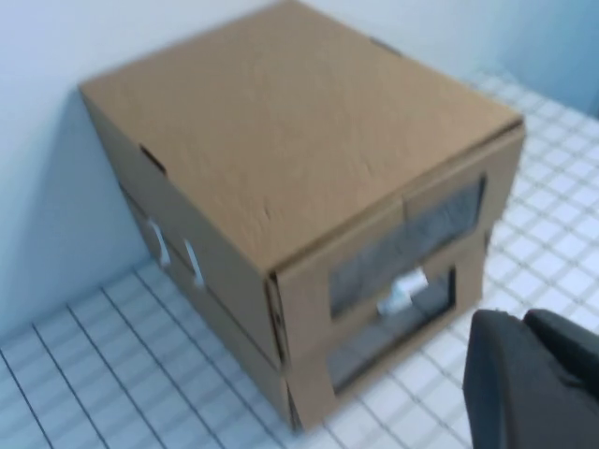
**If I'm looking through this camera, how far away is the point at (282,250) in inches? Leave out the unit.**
16.3

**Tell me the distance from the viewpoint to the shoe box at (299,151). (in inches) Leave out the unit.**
19.3

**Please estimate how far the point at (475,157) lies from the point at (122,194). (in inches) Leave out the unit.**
17.1

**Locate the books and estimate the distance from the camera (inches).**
not in the image

